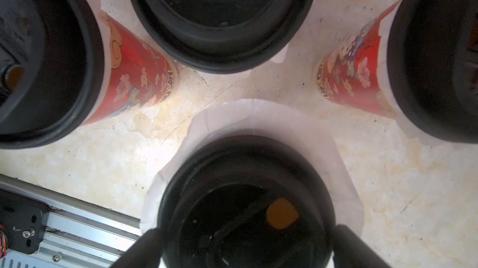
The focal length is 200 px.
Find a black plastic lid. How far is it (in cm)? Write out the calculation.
Pixel: (246, 264)
Opposite edges: (159, 226), (334, 223)
Apparent size = sqrt((334 - 159)^2 + (226 - 223)^2) = 175 px
Actual size: about 8.1 cm
Depth = focal length * actual size / apparent size = 200 * 8.1 / 175 = 9.3 cm
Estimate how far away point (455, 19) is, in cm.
8.2
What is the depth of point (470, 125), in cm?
9.4
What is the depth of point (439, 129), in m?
0.101
